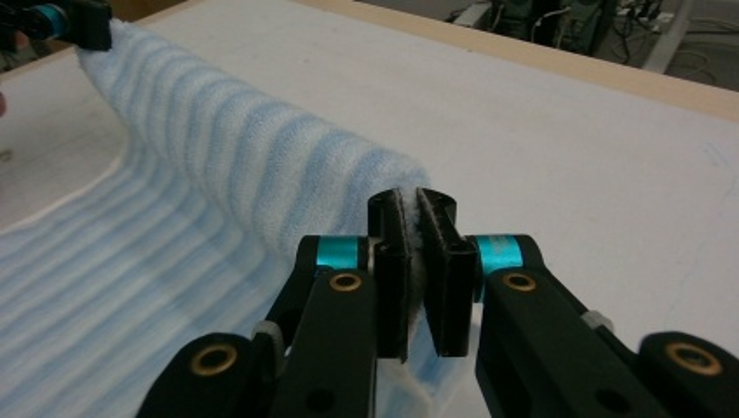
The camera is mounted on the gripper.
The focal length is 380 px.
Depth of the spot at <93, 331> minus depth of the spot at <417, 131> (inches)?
approx. -3.0 inches
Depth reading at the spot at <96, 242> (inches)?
approx. 8.8 inches
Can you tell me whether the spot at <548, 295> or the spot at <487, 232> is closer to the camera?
the spot at <548, 295>
